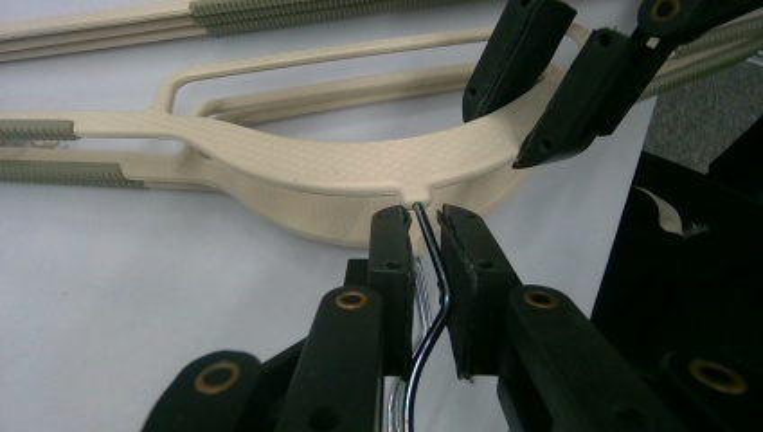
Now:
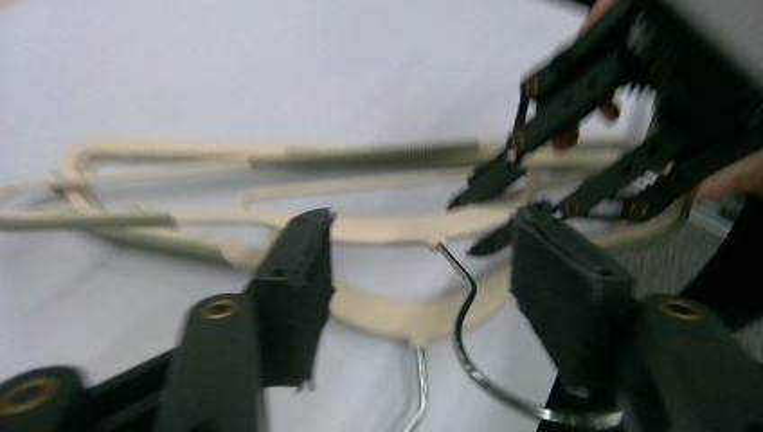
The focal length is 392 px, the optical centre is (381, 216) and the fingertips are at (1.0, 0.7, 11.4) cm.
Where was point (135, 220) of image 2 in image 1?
[26, 132]
